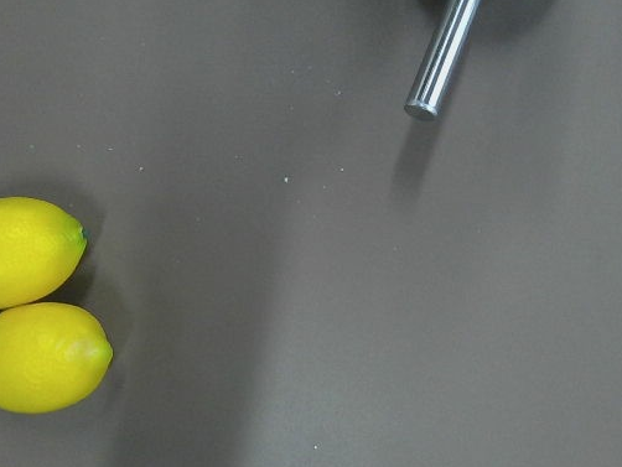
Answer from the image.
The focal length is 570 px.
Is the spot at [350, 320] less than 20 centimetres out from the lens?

No.

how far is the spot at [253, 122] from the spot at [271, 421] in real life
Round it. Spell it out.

Twenty centimetres.

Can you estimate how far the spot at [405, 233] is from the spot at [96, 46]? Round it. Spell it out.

Twenty-four centimetres.

